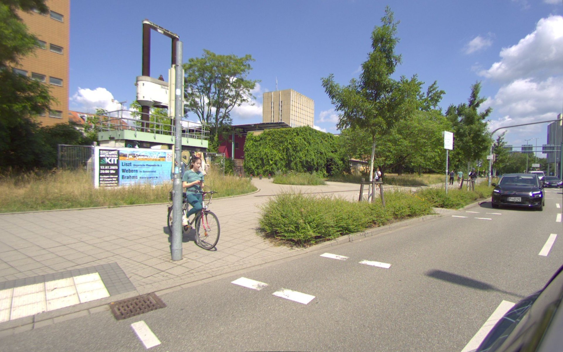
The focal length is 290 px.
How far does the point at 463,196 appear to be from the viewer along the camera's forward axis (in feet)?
45.3

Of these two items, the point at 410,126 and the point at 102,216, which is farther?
the point at 410,126

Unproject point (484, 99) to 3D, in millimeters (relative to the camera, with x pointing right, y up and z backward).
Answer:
(12024, 4111, -16957)

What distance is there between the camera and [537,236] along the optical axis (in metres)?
6.97

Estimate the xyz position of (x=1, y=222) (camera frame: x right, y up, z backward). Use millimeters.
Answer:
(-6345, -1090, -6675)

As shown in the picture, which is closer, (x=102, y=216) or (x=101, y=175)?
(x=102, y=216)

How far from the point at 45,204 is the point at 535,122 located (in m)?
30.6

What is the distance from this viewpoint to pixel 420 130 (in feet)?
88.7

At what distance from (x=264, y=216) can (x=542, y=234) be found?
22.9 ft

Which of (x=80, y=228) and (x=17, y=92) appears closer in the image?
(x=80, y=228)

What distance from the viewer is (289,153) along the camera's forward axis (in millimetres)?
33489

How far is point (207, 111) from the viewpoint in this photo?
136ft

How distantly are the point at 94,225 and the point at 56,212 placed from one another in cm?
228

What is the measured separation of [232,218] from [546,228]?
8.82 meters

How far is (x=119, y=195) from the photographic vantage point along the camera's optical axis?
33.2ft

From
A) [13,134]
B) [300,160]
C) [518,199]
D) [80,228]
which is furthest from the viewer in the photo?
[300,160]

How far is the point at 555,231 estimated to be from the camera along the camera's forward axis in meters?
7.65

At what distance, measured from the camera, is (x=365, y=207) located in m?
7.75

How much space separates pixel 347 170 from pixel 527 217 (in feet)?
87.5

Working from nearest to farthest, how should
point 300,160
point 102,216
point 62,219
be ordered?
point 62,219, point 102,216, point 300,160

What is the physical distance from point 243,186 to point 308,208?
9.40 metres

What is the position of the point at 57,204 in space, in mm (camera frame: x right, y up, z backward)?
(-6591, -918, -8709)

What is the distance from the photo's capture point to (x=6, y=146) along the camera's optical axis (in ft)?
49.4
